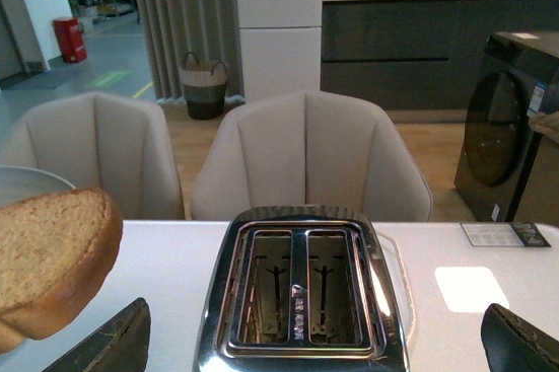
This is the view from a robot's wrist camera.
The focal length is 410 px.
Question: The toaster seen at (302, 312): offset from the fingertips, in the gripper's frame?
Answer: 0.7 cm right, 14.2 cm down, 15.7 cm forward

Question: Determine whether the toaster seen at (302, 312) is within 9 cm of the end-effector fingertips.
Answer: Nope

